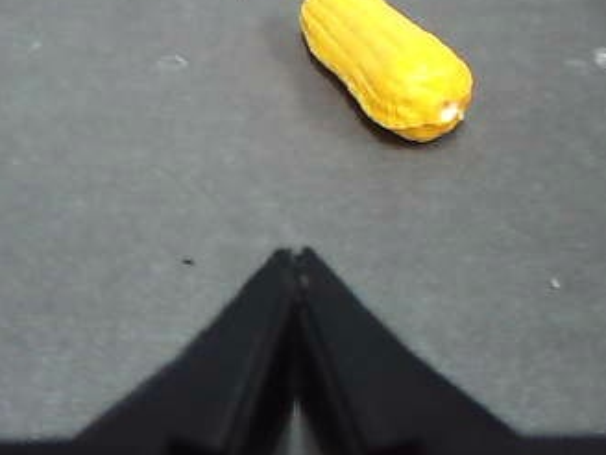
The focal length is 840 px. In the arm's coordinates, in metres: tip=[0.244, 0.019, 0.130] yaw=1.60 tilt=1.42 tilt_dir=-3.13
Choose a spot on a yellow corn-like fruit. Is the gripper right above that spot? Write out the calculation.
Yellow corn-like fruit: at (409, 78)
Where the gripper would land: below the image
Gap right in the image ~ 0.054 m
Gap up in the image ~ 0.228 m
Image right, in the arm's axes = (cos(yaw), sin(yaw)) = (cos(1.60), sin(1.60)) = (-0.029, 1.000)
Image up, in the arm's axes = (-sin(yaw), cos(yaw)) = (-1.000, -0.029)
Move = gap right * image right + gap up * image up = 0.054 * (-0.029, 1.000) + 0.228 * (-1.000, -0.029) = (-0.230, 0.047) m
Goal = tip + move = (0.244, 0.019) + (-0.230, 0.047) = (0.014, 0.066) m
Distance to move = sqrt((-0.230)**2 + 0.047**2) = 0.235 m
Lined up (within 0.02 m)? 0.235 >= 0.02, so no
